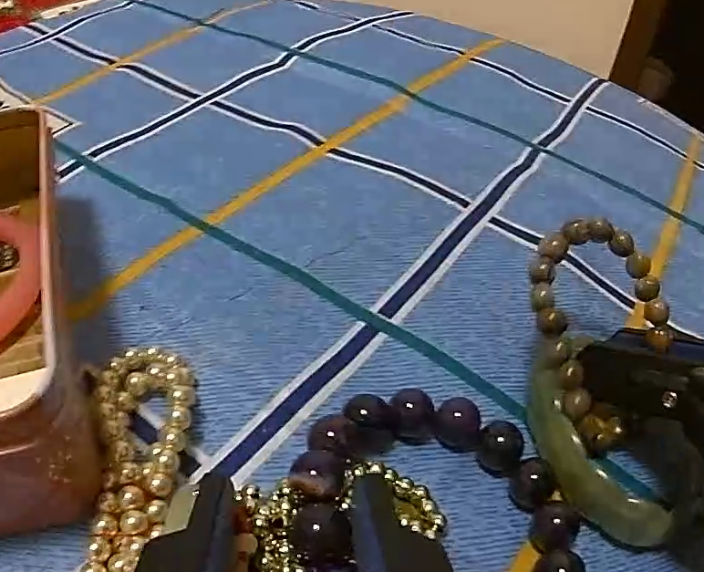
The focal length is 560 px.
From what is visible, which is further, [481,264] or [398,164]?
[398,164]

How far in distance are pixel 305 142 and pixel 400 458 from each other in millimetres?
162

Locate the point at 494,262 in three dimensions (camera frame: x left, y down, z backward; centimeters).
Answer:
(-5.5, -1.0, -21.1)

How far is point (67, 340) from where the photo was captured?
12.0cm

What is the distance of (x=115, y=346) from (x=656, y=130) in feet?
1.101

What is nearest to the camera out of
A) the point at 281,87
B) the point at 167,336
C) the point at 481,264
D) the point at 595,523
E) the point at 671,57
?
the point at 595,523

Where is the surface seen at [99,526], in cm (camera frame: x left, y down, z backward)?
(6.0, 5.7, -11.5)

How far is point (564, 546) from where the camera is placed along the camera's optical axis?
0.128 m

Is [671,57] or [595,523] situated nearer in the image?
[595,523]

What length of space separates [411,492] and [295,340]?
0.198 feet

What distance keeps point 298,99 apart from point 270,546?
0.761 ft

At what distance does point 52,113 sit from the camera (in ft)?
0.854

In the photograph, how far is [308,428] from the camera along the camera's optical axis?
0.151 m

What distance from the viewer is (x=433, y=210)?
0.230 meters

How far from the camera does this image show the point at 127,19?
34.8cm

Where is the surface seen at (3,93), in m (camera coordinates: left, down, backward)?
(0.199, -0.120, -0.270)

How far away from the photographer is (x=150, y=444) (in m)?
0.139

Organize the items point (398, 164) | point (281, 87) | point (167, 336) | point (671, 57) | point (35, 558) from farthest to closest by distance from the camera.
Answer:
point (671, 57) → point (281, 87) → point (398, 164) → point (167, 336) → point (35, 558)

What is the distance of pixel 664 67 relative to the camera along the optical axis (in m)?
1.675

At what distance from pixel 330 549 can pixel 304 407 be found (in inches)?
1.93

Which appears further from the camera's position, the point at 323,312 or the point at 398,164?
the point at 398,164

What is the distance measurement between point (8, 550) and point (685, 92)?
7.535 feet

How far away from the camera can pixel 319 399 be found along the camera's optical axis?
0.159 metres
